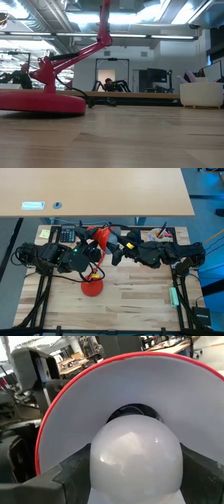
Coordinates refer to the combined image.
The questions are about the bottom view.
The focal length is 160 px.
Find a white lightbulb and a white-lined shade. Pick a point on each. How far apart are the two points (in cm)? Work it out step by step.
White lightbulb: pixel (135, 456), depth ≈ 7.7 cm
White-lined shade: pixel (209, 405), depth ≈ 9.3 cm
Gap across the image ≈ 5.3 cm
Depth gap = 9.3 - 7.7 = 1.6 cm
Total distance = √(gap across the image² + depth gap²) = √(5.3² + 1.6²) = 5.5 cm
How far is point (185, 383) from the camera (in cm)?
9.0
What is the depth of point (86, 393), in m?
0.092
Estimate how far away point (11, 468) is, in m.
0.104
